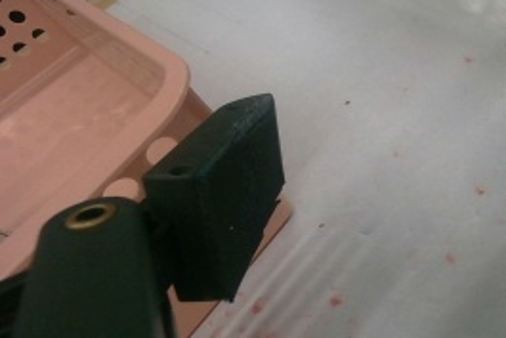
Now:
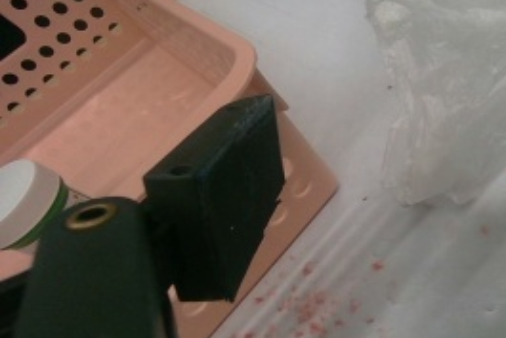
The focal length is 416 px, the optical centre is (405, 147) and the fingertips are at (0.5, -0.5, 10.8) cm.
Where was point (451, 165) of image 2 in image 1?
[415, 187]
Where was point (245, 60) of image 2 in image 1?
[176, 78]
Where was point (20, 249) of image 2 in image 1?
out of view
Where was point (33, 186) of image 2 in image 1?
out of view
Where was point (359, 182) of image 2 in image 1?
[315, 207]
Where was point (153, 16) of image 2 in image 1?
[81, 24]
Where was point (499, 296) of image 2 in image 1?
[467, 332]
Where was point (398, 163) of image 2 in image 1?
[357, 185]
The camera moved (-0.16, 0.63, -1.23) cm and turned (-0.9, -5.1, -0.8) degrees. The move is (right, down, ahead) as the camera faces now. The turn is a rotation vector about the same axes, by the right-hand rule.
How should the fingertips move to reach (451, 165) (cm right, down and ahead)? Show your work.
Match in image 1: (415, 187)
Lens distortion: small
With the camera's turn undone = (415, 187) rotated by (0.9, 5.1, 0.8) degrees = (452, 181)
Shift in y = 181 - 165 = 16 px
Pixels from centre = 181 - 147 = 34 px
Depth = (focal length * move down - pixels from centre * move ahead) / shift = (416 * 0.63 - 34 * (-1.23)) / 16 = (262.08 - (-41.82)) / 16 = 303.9 / 16 = 19.0 cm
Right of the camera = (x - centre x) * depth / focal length = (451 - 405) * 19.0 / 416 = 2.1 cm
Down from the camera = (y - centre y) * depth / focal length = (165 - 147) * 19.0 / 416 = 0.8 cm
Offset = (right, down, depth) - fingertips = (2.1, 0.8, 19.0) - (0.5, -0.5, 10.8) = (1.6, 1.3, 8.2) cm
If I closed now, would that point be between the fingertips? no
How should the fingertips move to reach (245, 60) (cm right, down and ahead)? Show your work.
Match in image 1: (176, 78)
Lens distortion: small
With the camera's turn undone = (176, 78) rotated by (0.9, 5.1, 0.8) degrees = (223, 72)
Shift in x = 223 - 245 = -22 px
Pixels from centre = 223 - 405 = -182 px
Depth = (focal length * move right - pixels from centre * move ahead) / shift = (416 * (-0.16) - (-182) * (-1.23)) / (-22) = (-66.56 - 223.86) / (-22) = -290.42 / (-22) = 13.2 cm
Right of the camera = (x - centre x) * depth / focal length = (245 - 405) * 13.2 / 416 = -5.1 cm
Down from the camera = (y - centre y) * depth / focal length = (60 - 147) * 13.2 / 416 = -2.8 cm
Offset = (right, down, depth) - fingertips = (-5.1, -2.8, 13.2) - (0.5, -0.5, 10.8) = (-5.6, -2.3, 2.4) cm
If I closed now, would that point be between the fingertips? no
